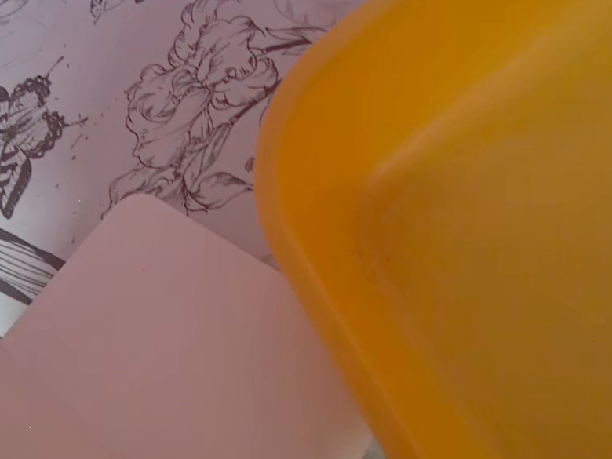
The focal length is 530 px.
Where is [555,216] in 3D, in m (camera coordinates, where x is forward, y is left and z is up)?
(0.204, -0.085, 0.004)

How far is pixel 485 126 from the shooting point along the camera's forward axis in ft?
0.717

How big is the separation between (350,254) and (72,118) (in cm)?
17.7

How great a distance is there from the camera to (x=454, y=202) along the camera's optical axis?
8.35 inches

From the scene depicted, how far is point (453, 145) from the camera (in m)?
0.219

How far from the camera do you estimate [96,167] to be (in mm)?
267

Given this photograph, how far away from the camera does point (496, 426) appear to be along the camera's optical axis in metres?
0.187

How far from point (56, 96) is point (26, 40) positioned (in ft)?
0.173

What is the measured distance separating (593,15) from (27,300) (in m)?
0.271

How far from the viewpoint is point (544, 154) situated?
0.692ft

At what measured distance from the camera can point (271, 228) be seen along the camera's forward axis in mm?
166

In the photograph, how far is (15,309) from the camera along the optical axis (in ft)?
0.817

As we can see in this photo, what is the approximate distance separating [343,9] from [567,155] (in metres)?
0.120

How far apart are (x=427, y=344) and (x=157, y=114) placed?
0.169 metres

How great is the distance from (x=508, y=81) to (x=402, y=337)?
0.101 m

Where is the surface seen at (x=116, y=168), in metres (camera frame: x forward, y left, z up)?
(0.263, 0.099, 0.030)

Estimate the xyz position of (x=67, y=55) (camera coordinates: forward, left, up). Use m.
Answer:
(0.296, 0.143, 0.097)

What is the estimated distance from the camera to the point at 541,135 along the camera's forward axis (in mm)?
213
